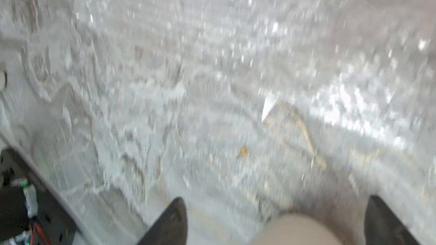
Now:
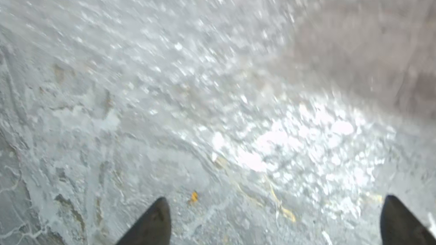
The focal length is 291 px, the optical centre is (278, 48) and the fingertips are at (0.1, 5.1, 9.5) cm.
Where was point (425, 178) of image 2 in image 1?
[431, 130]
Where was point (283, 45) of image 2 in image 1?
[325, 29]
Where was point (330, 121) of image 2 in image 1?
[358, 86]
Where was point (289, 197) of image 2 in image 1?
[323, 148]
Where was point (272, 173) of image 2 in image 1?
[310, 128]
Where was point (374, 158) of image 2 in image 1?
[392, 115]
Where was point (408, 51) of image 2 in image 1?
[420, 33]
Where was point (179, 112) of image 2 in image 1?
[238, 82]
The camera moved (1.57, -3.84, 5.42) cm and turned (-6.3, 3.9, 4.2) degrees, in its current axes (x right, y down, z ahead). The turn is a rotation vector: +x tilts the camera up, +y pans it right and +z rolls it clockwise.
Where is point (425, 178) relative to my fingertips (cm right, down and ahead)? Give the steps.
Same point in image 1: (431, 130)
Lens distortion: small
Corrected for the turn = (431, 130) rotated by (6.3, -3.9, -4.2) degrees = (408, 84)
Shift in y = 84 − 178 = -94 px
Pixels from centre = 84 − 48 = 36 px
Depth = (focal length × move down − pixels from centre × move ahead) / shift = (291 × (-3.84) − 36 × 5.42) / (-94) = (-1117.44 − 195.12) / (-94) = -1312.56 / (-94) = 14.0 cm
Right of the camera ≈ 7.1 cm
Down from the camera ≈ 5.9 cm
Offset = (right, down, depth) − fingertips = (7.1, 5.9, 14.0) − (0.1, 5.1, 9.5) = (7.0, 0.8, 4.5) cm
If I closed now, would that point be between the fingertips? no
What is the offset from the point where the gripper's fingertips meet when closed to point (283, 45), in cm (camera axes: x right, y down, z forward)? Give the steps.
Same point in image 1: (325, 29)
Lens distortion: small
Corrected for the turn = (325, 29) rotated by (6.3, -3.9, -4.2) degrees = (303, -6)
Shift in y = -6 − 45 = -51 px
Pixels from centre = -6 − 48 = -54 px
Depth = (focal length × move down − pixels from centre × move ahead) / shift = (291 × (-3.84) − (-54) × 5.42) / (-51) = (-1117.44 − (-292.68)) / (-51) = -824.76 / (-51) = 16.2 cm
Right of the camera = (x − centre x) × depth / focal length = (283 − 278) × 16.2 / 291 = 0.3 cm
Down from the camera = (y − centre y) × depth / focal length = (45 − 48) × 16.2 / 291 = -0.2 cm
Offset = (right, down, depth) − fingertips = (0.3, -0.2, 16.2) − (0.1, 5.1, 9.5) = (0.2, -5.3, 6.7) cm
If I closed now, would that point be between the fingertips? no
